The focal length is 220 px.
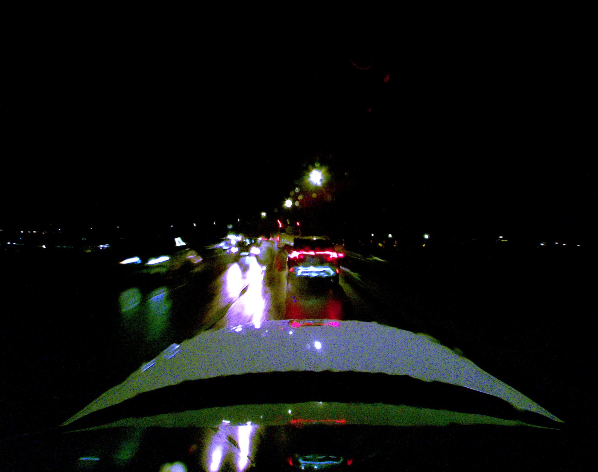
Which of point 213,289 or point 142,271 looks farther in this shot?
point 142,271

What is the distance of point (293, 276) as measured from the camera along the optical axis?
634 centimetres

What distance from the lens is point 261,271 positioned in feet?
31.8

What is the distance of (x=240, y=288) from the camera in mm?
6496

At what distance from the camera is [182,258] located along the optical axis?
9.26 meters

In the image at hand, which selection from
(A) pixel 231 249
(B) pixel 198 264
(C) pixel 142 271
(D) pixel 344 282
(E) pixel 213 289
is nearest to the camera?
(E) pixel 213 289

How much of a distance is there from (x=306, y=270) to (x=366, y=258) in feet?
11.6

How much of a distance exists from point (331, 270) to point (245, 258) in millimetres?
9958

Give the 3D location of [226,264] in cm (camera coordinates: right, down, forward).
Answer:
(-404, 157, 1178)

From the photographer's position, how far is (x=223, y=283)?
7.21 metres

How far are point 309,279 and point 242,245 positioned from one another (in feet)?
33.1

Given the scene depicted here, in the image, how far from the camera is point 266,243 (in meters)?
57.5

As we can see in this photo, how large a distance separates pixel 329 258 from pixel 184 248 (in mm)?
6324

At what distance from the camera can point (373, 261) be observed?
26.9 feet

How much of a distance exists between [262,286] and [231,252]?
30.7 feet

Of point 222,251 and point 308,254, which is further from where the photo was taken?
point 222,251

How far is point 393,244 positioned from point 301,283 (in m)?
8.80

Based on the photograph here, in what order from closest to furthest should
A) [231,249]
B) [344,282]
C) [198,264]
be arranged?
[344,282], [198,264], [231,249]

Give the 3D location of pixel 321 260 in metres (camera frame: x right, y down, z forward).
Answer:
(0.53, 0.74, 6.43)

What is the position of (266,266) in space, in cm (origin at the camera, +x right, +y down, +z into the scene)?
(-176, 151, 1073)

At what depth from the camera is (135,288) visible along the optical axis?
26.7 ft

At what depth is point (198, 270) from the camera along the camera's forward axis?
409 inches

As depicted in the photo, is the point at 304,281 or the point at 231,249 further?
the point at 231,249
